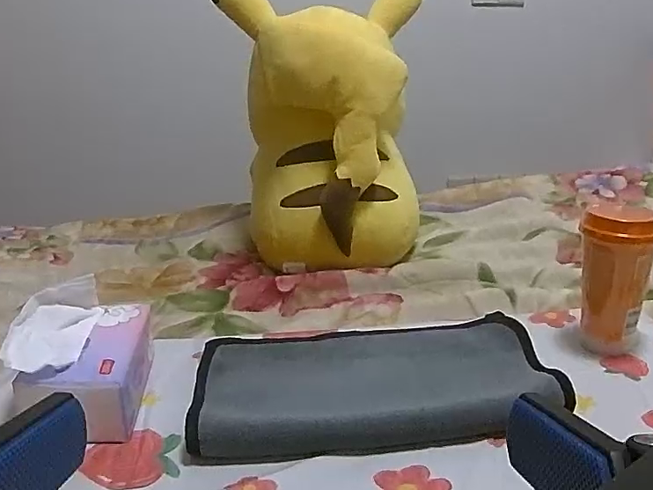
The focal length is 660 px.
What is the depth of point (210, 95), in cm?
181.0
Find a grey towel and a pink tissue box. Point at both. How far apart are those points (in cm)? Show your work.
Grey towel: at (375, 391), depth ~ 52.7 cm
Pink tissue box: at (106, 378), depth ~ 47.7 cm
Gap across the image ~ 20.9 cm
Depth gap = 52.7 - 47.7 = 5.0 cm
Straight-line distance = sqrt(gap across the image**2 + depth gap**2) = sqrt(20.9**2 + 5.0**2) = 21.5 cm
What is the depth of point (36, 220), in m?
1.868
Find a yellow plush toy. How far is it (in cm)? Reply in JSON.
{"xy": [331, 184], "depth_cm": 82.6}
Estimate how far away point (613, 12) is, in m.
1.834
